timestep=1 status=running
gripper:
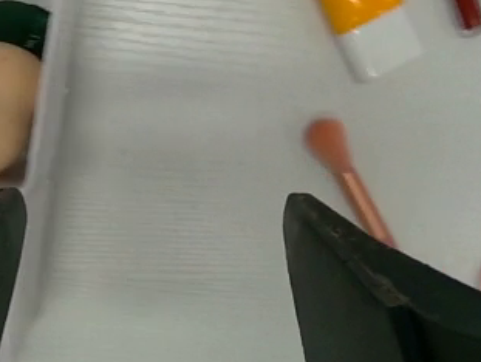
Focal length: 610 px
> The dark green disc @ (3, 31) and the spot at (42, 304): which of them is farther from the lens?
That would be the spot at (42, 304).
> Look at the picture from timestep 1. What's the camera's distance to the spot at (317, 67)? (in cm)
Roughly 30.1 centimetres.
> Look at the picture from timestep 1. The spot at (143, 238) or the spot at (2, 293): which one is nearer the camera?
It looks like the spot at (2, 293) is nearer.
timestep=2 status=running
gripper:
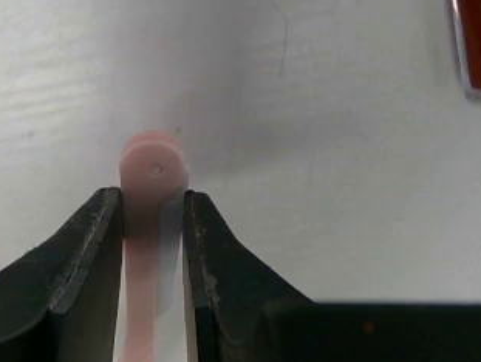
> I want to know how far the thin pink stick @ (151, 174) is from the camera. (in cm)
15.0 centimetres.
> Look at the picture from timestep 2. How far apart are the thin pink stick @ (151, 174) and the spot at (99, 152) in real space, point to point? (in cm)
~2.4 centimetres
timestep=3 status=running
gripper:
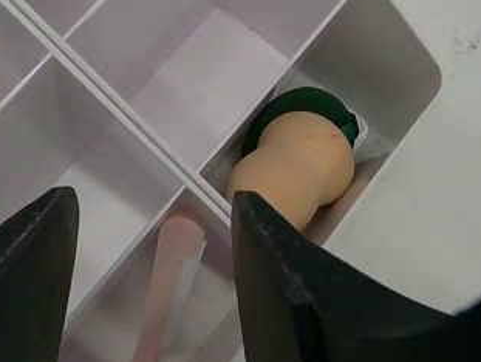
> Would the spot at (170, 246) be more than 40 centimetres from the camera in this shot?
Nope.
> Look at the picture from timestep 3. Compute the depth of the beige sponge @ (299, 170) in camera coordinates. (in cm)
The camera is 21.5 centimetres from the beige sponge @ (299, 170).
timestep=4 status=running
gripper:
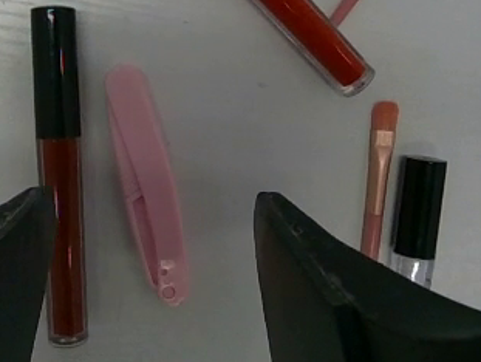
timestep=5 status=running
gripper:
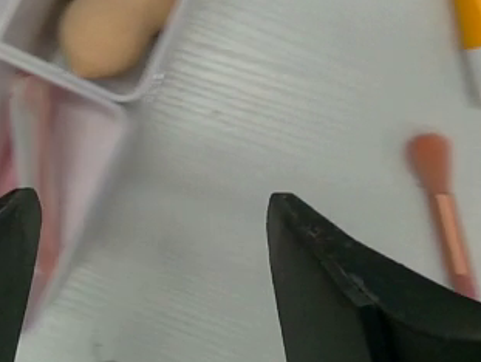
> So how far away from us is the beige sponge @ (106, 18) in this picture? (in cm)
That's 21.0 centimetres.
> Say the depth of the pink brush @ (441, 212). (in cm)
It's roughly 29.3 centimetres from the lens.
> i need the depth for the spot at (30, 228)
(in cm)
Maybe 14.1 centimetres.
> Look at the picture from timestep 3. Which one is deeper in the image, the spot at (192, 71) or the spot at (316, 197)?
It's the spot at (192, 71).
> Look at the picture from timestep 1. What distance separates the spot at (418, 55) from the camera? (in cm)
The depth is 29.1 centimetres.
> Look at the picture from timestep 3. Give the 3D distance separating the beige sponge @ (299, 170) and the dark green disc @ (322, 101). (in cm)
My estimate is 4.5 centimetres.
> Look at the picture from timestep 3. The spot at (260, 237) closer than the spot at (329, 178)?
Yep.
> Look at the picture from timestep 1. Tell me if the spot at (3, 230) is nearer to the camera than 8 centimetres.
Nope.
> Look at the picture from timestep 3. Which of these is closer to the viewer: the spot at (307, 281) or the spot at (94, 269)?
The spot at (307, 281) is in front.
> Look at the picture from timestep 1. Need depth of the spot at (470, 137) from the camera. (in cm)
Somewhere near 32.1 centimetres.
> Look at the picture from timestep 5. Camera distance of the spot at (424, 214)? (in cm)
Around 29.8 centimetres.
